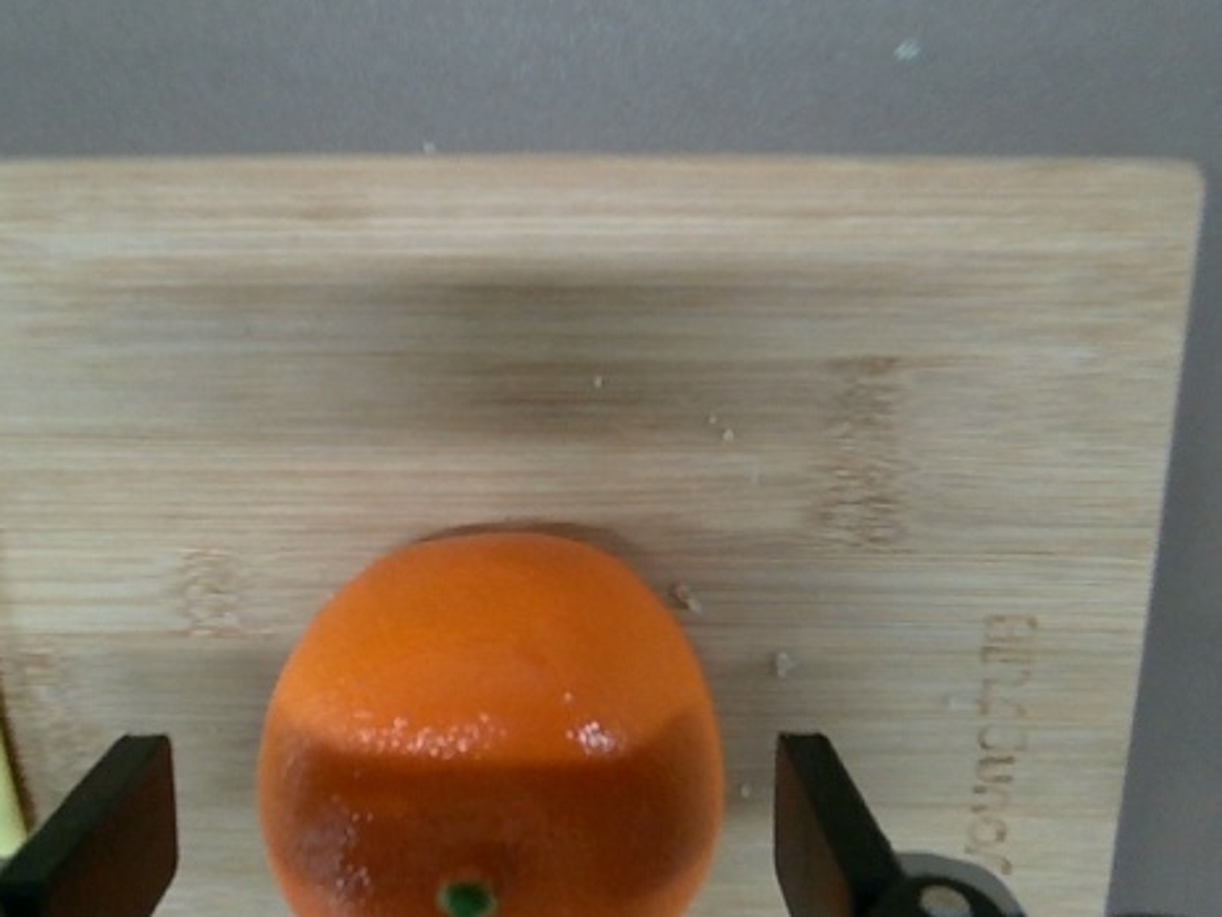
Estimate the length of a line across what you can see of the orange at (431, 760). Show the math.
Physical size ≈ 7.2 cm
Edge pixels: (258, 760), (721, 760)
Size in pixels = 721 − 258 = 463 px
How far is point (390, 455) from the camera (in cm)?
18.8
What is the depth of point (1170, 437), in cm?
18.4
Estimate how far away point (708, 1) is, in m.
0.183
